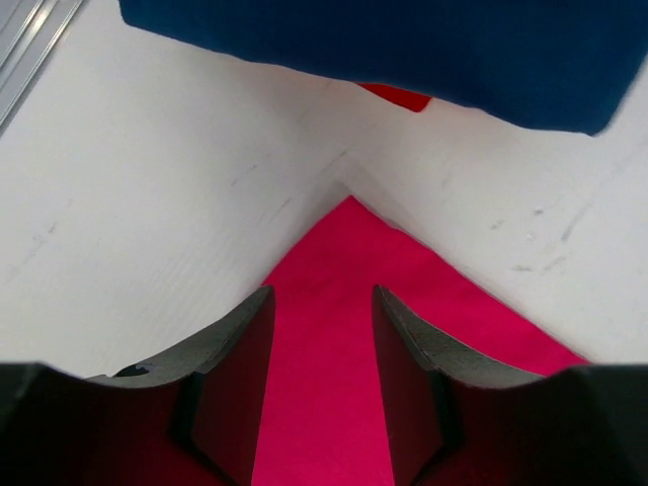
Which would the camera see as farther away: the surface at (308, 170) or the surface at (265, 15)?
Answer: The surface at (308, 170).
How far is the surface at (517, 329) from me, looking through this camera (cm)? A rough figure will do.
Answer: About 21 cm.
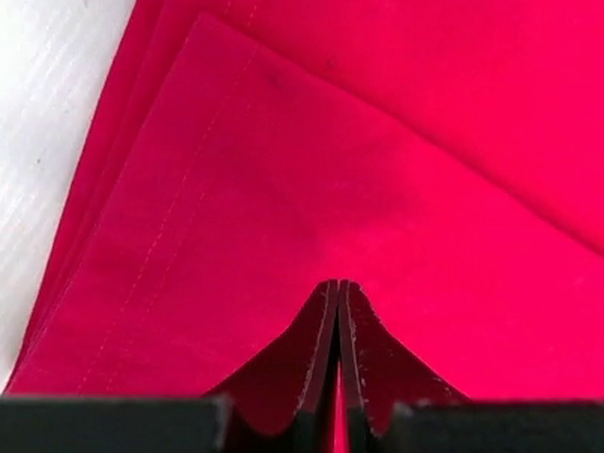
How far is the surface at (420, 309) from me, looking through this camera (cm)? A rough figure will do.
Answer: About 18 cm.
